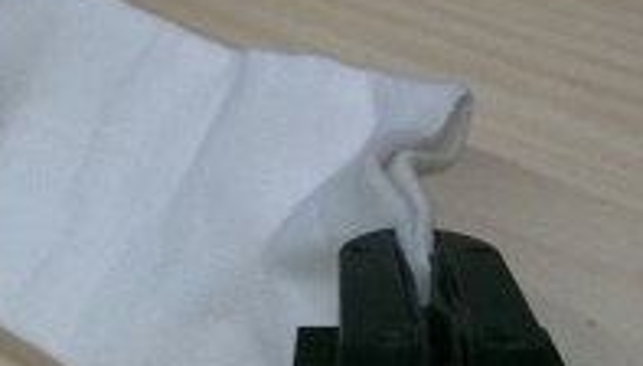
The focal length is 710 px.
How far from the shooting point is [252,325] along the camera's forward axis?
0.140 meters

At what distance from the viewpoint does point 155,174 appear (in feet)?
0.562

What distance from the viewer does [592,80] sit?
0.576 ft

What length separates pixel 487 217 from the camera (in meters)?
0.160

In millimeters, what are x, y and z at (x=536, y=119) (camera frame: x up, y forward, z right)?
(15, 172, 53)

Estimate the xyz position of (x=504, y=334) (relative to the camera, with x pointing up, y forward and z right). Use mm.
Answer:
(-17, 75, 20)

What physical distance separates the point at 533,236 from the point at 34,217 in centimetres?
11.7

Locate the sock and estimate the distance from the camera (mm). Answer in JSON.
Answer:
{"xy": [135, 197], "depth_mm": 170}

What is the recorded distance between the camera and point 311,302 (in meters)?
0.135

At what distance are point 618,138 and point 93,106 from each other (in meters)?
0.128

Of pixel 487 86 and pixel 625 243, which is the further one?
pixel 487 86

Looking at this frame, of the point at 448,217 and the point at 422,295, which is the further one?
the point at 448,217

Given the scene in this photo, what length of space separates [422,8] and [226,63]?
0.057 m

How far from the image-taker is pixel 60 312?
16.2 cm

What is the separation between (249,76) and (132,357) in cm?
6.9

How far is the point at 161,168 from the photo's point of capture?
0.172 m

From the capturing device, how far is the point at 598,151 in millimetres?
164

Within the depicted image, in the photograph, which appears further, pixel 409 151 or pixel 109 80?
pixel 109 80
